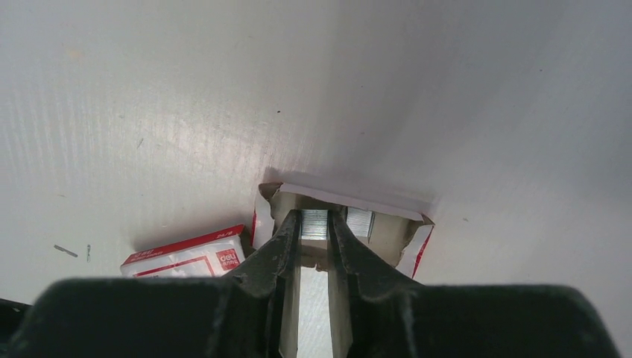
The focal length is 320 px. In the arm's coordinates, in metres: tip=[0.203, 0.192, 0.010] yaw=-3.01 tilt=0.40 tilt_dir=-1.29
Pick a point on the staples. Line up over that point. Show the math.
Staples: at (314, 225)
Where the gripper would land: (314, 216)
Error right in the picture: about 0.001 m
Error up in the picture: about -0.002 m
Picture right, in the arm's axes = (cos(yaw), sin(yaw)) = (cos(-3.01), sin(-3.01)) = (-0.991, -0.131)
Picture up, in the arm's axes = (-sin(yaw), cos(yaw)) = (0.131, -0.991)
Move = error right * picture right + error up * picture up = 0.001 * (-0.991, -0.131) + (-0.002) * (0.131, -0.991) = (-0.001, 0.002) m
New position = tip + move = (0.203, 0.192) + (-0.001, 0.002) = (0.202, 0.194) m
Distance to move = sqrt((-0.001)^2 + 0.002^2) = 0.002 m
Lined up before the move (within 0.02 m)? 0.002 < 0.02, so yes
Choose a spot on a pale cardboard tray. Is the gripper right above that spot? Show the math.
Pale cardboard tray: at (389, 239)
Where the gripper would land: (314, 216)
Error right in the picture: about 0.036 m
Error up in the picture: about -0.010 m
Picture right, in the arm's axes = (cos(yaw), sin(yaw)) = (cos(-3.01), sin(-3.01)) = (-0.991, -0.131)
Picture up, in the arm's axes = (-sin(yaw), cos(yaw)) = (0.131, -0.991)
Move = error right * picture right + error up * picture up = 0.036 * (-0.991, -0.131) + (-0.010) * (0.131, -0.991) = (-0.037, 0.005) m
New position = tip + move = (0.203, 0.192) + (-0.037, 0.005) = (0.166, 0.197) m
Distance to move = sqrt((-0.037)^2 + 0.005^2) = 0.037 m
Lined up (within 0.02 m)? 0.037 >= 0.02, so no
